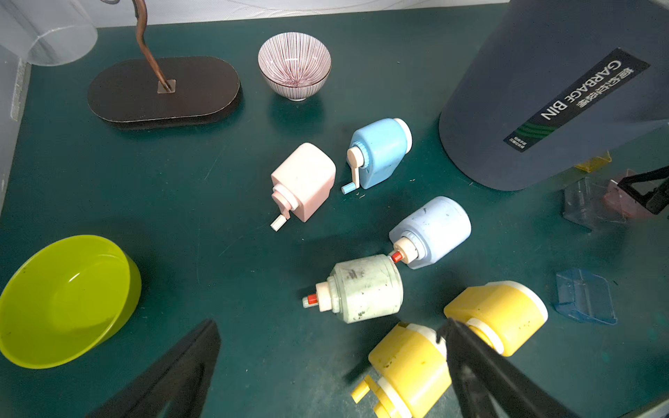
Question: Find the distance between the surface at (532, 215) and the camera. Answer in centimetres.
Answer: approximately 36 cm

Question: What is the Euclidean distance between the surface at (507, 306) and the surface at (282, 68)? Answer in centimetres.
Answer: approximately 43 cm

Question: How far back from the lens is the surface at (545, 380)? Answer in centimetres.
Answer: approximately 28 cm

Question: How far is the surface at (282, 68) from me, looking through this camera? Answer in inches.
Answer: approximately 16 in

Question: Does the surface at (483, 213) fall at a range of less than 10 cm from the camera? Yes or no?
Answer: no

